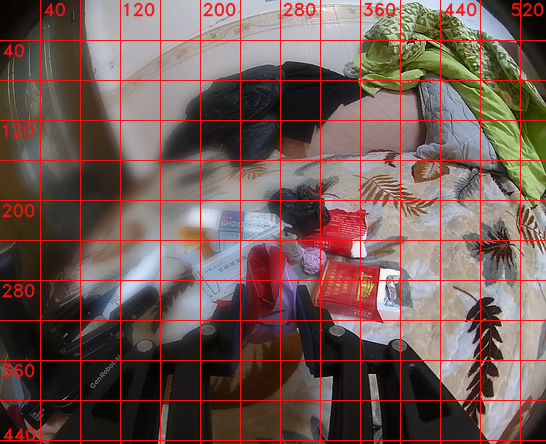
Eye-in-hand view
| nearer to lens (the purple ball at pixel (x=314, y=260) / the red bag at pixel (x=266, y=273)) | The red bag. |
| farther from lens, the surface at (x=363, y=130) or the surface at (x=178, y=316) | The surface at (x=363, y=130). |
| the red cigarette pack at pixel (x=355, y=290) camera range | 189 mm. |
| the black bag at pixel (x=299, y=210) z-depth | 242 mm. |
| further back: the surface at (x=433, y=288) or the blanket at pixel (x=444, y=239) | The blanket at pixel (x=444, y=239). |
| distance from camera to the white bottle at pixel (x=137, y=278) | 164 mm. |
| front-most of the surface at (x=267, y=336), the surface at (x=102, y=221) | The surface at (x=267, y=336). |
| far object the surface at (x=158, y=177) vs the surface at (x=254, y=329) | The surface at (x=158, y=177). |
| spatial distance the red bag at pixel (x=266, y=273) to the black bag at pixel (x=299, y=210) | 143 mm. |
